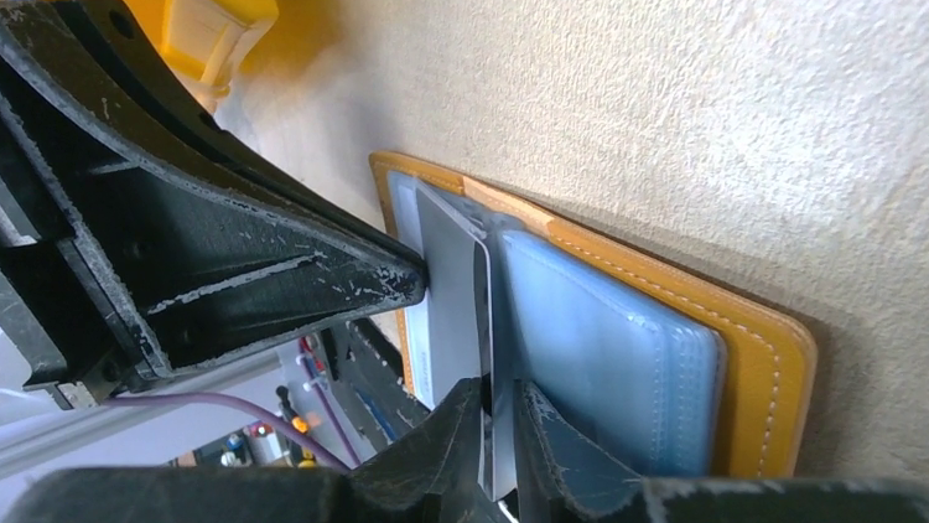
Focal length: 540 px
Query: How far across, left or right, is the tan wallet @ (771, 366) from the jaws?
Result: 4.4 centimetres to the right, approximately.
Query: the depth at the tan wallet @ (771, 366)?
Result: Roughly 8.3 centimetres.
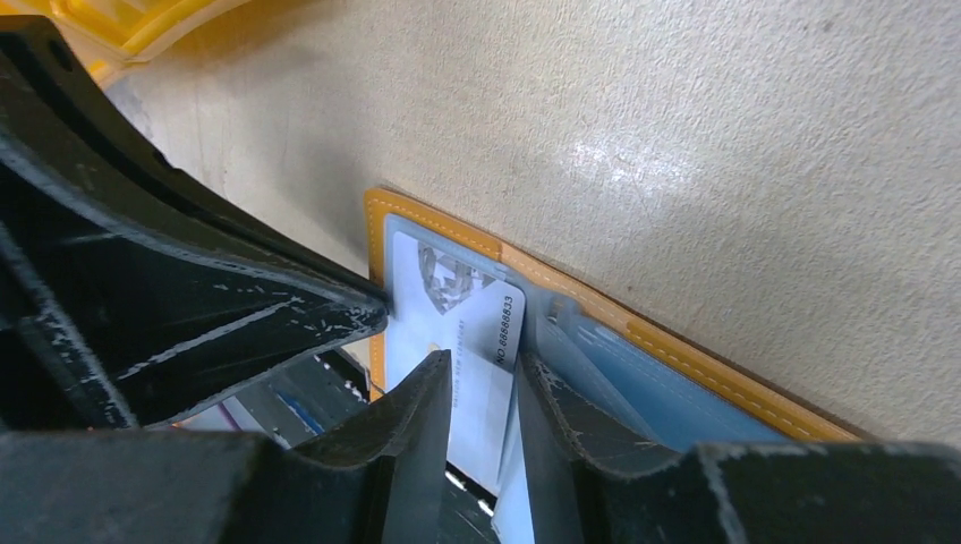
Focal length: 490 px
Query: How far across, left or right, is the card @ (458, 308) from the jaws?
Result: 0.8 centimetres to the left, approximately.
Query: the depth at the card @ (458, 308)?
Result: Roughly 15.7 centimetres.
